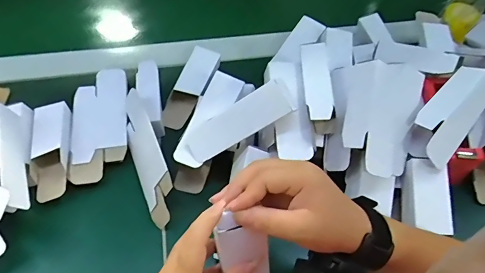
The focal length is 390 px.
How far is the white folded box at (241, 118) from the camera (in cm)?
46.2
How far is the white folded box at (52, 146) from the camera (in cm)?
51.3
